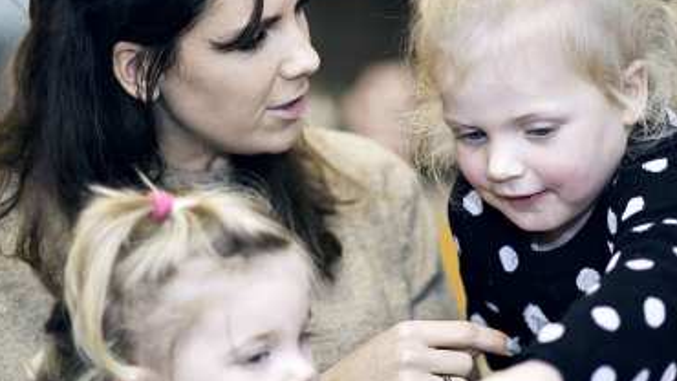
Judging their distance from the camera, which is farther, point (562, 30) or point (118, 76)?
point (118, 76)

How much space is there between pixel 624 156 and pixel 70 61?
65 cm

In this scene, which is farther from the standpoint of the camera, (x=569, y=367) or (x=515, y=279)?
(x=515, y=279)

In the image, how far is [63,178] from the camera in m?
1.69

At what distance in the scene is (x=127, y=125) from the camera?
5.69ft

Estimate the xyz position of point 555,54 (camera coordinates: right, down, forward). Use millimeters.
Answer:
(205, -129, 1419)

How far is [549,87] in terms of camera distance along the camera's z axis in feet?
4.62

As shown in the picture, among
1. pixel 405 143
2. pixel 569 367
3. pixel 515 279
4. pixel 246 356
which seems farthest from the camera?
pixel 405 143

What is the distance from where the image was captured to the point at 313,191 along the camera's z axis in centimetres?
184

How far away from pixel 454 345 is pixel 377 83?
3092mm

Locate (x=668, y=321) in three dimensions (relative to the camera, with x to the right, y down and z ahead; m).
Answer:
(0.26, 0.10, 1.16)

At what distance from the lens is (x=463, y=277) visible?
167 centimetres

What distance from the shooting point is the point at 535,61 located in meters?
1.41

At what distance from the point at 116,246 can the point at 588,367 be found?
447 mm

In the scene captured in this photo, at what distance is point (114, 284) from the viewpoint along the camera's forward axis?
4.39ft

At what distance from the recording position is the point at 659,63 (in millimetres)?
1535

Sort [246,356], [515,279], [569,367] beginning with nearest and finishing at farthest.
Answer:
1. [569,367]
2. [246,356]
3. [515,279]

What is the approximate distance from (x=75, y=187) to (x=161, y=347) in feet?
1.31

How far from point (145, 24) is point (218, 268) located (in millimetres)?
427

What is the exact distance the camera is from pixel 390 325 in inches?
71.5

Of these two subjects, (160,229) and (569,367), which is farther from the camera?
(160,229)

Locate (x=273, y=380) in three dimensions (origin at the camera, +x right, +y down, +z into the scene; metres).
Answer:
(-0.06, 0.17, 1.32)

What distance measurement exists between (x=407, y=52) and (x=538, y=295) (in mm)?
311
